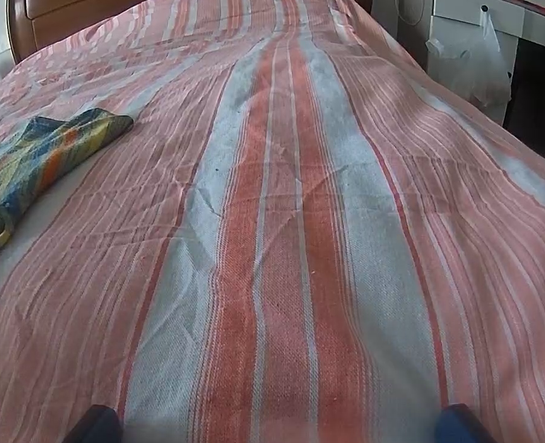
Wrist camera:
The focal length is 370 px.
Is the separation between point x=40, y=24 and the camera under 60 cm? Write 1 for yes and 0 for no.
0

Could you estimate how far point x=501, y=60 is from the camera? Answer in cm. Round it.
121 cm.

Which is the far one, point x=374, y=373 or point x=252, y=107?
Point x=252, y=107.

